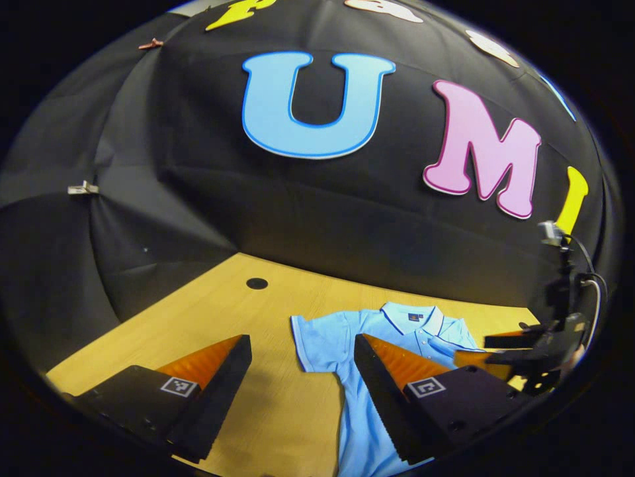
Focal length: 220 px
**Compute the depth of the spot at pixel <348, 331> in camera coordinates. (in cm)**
~36 cm

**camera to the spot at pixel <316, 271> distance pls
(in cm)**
~55 cm

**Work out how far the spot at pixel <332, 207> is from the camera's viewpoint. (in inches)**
~17 in

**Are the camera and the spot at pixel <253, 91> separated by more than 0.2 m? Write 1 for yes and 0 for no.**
1

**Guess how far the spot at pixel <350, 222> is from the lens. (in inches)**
~18 in

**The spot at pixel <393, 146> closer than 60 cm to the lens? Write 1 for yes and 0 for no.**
1

